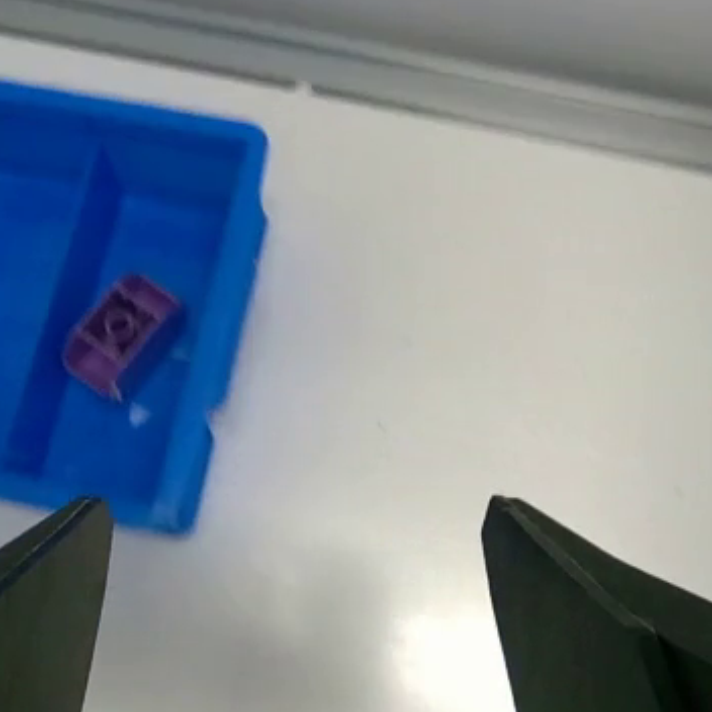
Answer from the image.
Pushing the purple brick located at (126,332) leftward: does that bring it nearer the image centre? no
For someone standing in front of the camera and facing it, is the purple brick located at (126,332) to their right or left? right
